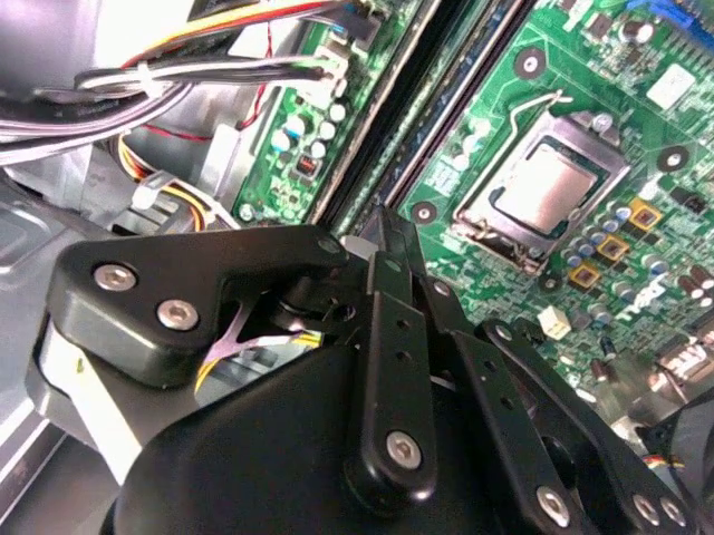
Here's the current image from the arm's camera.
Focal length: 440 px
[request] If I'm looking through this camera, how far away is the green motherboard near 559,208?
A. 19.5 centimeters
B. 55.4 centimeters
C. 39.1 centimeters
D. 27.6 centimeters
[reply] A
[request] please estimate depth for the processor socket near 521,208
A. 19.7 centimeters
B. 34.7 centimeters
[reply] A
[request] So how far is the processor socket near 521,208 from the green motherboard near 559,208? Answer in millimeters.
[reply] 16 millimeters
